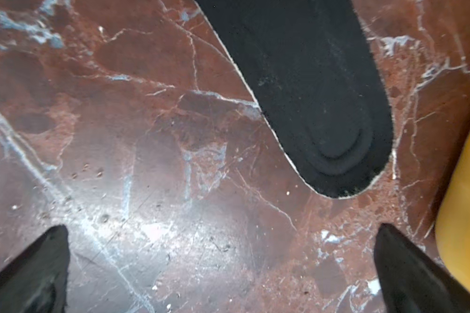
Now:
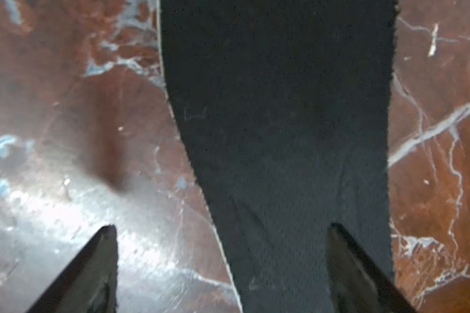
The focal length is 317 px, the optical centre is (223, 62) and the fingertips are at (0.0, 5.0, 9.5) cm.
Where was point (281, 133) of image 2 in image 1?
out of view
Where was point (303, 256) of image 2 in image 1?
[297, 59]
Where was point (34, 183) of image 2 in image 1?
[78, 33]
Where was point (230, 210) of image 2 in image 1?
[226, 22]
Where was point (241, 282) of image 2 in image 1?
[252, 85]
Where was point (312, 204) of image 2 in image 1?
[289, 8]
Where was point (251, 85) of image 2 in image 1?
out of view
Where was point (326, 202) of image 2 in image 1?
[300, 5]
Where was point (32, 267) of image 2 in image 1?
[95, 104]
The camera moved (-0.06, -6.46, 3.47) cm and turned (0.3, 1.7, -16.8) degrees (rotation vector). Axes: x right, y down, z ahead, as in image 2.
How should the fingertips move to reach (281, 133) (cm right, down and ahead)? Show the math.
Match in image 1: out of view, so can't triangulate
Depth: about 10.5 cm
Right of the camera: about 1.9 cm
Down from the camera: about 2.2 cm
Offset = (right, down, depth) - fingertips = (1.9, 2.2, 10.5) - (0.0, 5.0, 9.5) = (1.9, -2.8, 1.0) cm
Between the fingers? no
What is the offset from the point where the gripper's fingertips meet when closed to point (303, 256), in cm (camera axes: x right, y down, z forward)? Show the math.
Match in image 1: (297, 59)
Lens distortion: small
Without the rotation = (297, 59) rotated by (-0.3, -1.7, 16.8) degrees = (285, 81)
Shift in y = 81 - 256 = -175 px
Pixels from centre = 81 - 62 = 19 px
Depth = (focal length * move down - pixels from centre * move ahead) / shift = (317 * (-6.46) - 19 * 3.47) / (-175) = (-2047.82 - 65.93) / (-175) = -2113.75 / (-175) = 12.1 cm
Right of the camera: about 3.0 cm
Down from the camera: about 6.9 cm
Offset = (right, down, depth) - fingertips = (3.0, 6.9, 12.1) - (0.0, 5.0, 9.5) = (3.0, 1.9, 2.6) cm
Between the fingers? no
